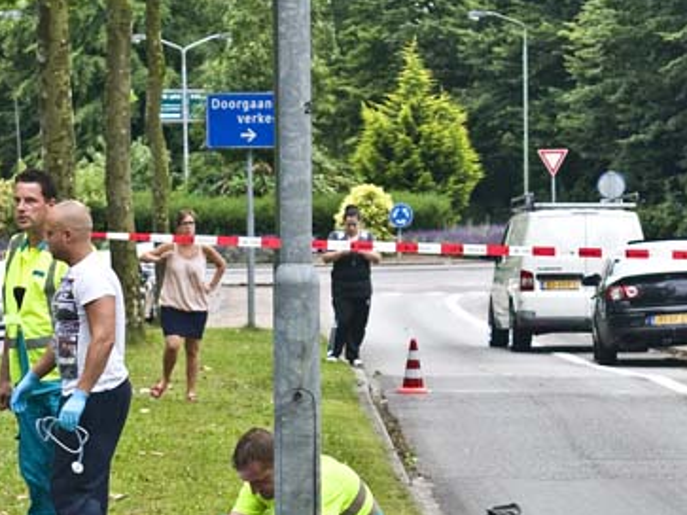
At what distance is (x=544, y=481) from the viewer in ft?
57.9

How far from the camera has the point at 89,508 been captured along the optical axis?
35.8 feet

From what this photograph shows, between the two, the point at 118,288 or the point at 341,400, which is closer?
the point at 118,288

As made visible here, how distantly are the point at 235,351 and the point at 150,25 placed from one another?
19.7ft

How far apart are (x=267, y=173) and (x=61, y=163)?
50508mm

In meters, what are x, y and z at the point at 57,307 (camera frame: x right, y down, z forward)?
(-1.25, 0.22, 11.17)

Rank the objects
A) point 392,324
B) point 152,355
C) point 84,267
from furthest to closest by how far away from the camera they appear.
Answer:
1. point 392,324
2. point 152,355
3. point 84,267

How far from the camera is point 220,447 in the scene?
18.0 m

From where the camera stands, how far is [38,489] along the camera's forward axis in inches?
447

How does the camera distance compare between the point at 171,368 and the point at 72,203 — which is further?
the point at 171,368

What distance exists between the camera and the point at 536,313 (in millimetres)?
34025

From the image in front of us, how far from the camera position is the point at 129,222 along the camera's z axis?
29.7 metres

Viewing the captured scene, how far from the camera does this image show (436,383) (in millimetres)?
26643

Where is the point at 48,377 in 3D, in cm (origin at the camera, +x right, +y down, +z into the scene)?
(-134, 54, 1153)

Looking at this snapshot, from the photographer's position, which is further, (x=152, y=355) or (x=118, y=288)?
(x=152, y=355)

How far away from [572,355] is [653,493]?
1685cm

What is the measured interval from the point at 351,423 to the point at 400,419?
166 centimetres

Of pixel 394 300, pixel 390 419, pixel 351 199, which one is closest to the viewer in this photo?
pixel 390 419

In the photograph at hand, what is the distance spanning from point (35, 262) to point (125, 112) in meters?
17.3

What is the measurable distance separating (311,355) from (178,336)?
43.4ft

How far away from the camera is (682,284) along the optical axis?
29.9 metres

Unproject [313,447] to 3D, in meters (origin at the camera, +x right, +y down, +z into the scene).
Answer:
(-0.11, 0.70, 9.37)

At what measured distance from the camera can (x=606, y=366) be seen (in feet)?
99.3
